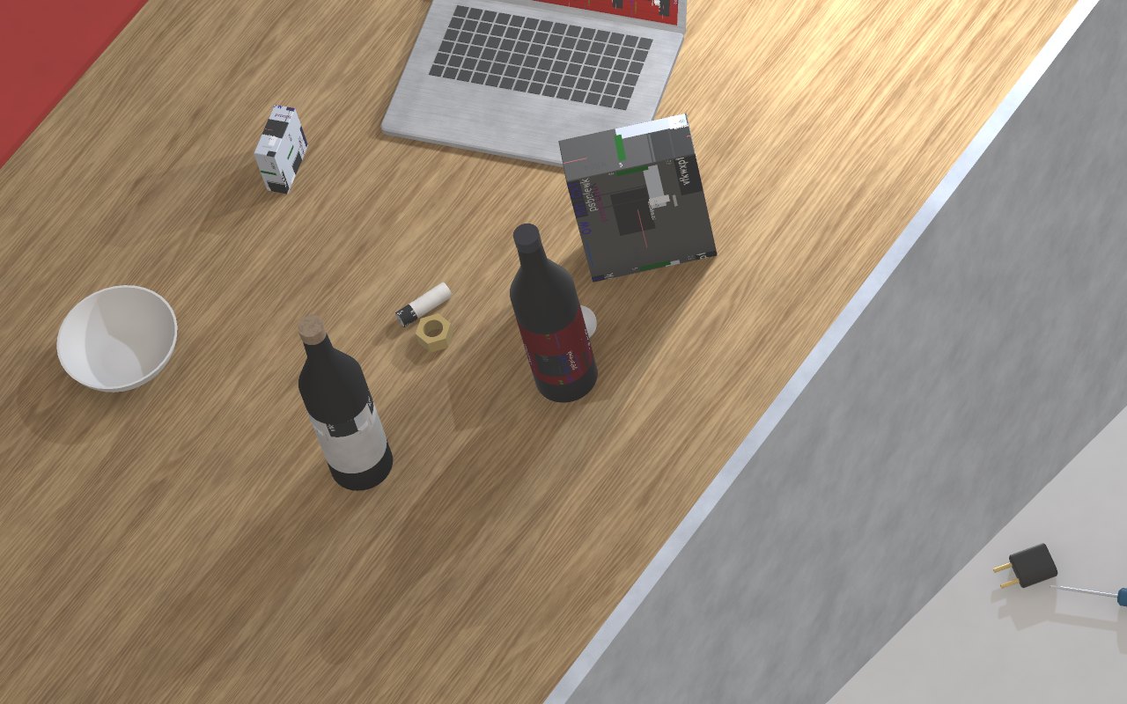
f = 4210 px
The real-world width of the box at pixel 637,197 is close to 0.15 m.
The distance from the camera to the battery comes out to 5.09 m.
